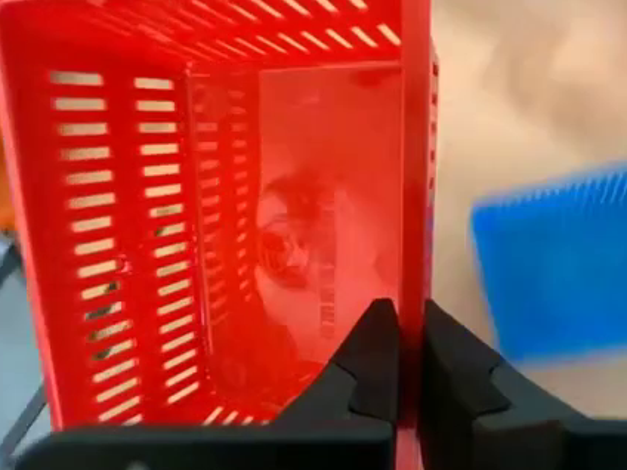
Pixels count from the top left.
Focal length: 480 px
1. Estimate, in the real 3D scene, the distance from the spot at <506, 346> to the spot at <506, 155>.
Estimated: 166 millimetres.
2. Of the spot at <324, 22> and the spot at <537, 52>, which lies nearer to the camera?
The spot at <324, 22> sits closer.
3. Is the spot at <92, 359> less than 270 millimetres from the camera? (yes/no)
yes
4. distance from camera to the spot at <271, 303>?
I'd say 193 millimetres.
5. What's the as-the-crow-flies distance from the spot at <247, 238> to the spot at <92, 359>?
Just about 67 millimetres.
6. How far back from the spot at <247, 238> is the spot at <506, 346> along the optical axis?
The spot at <506, 346> is farther by 139 millimetres.
